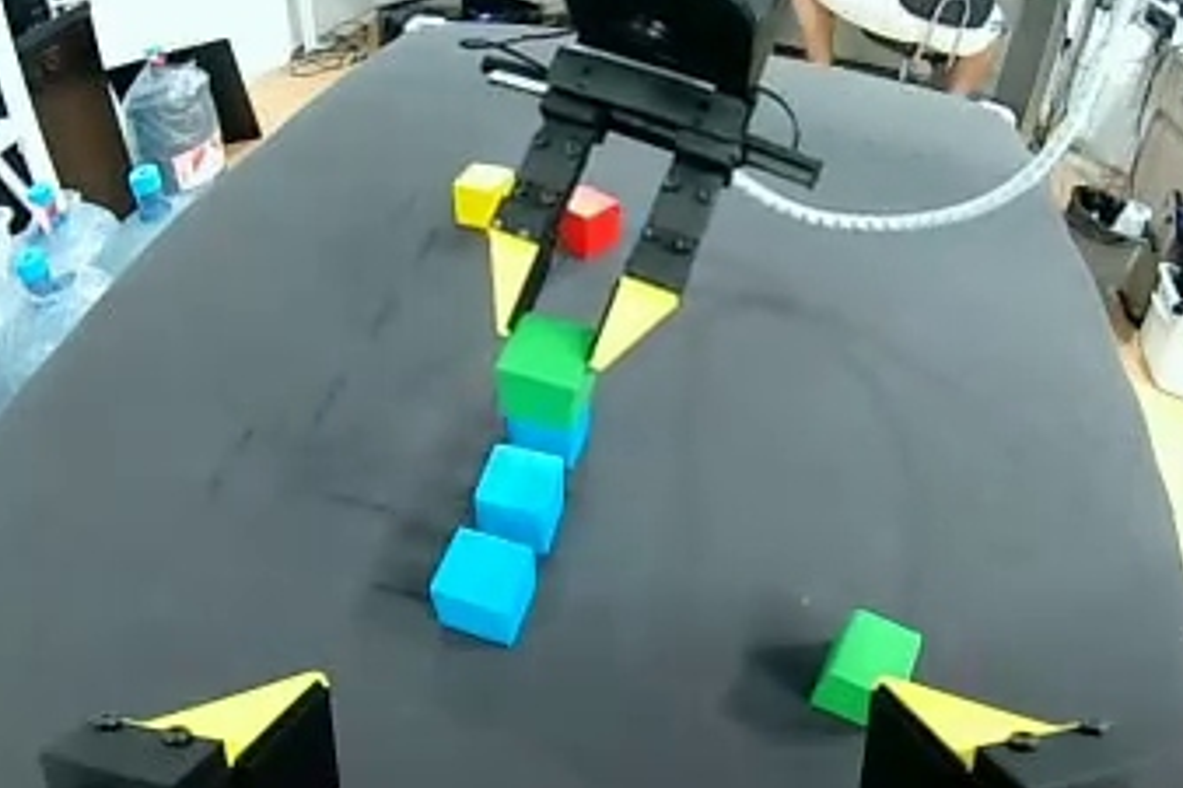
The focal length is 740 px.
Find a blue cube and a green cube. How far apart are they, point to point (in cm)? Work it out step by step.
Blue cube: pixel (481, 586), depth ≈ 25.9 cm
Green cube: pixel (880, 649), depth ≈ 24.5 cm
Difference in the image plane ≈ 14.7 cm
Depth difference = 25.9 - 24.5 = 1.4 cm
Straight-line distance = √(difference in the image plane² + depth difference²) = √(14.7² + 1.4²) = 14.8 cm
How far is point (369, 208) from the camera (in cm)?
48.4
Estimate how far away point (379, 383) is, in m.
0.369
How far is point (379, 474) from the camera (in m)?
0.330
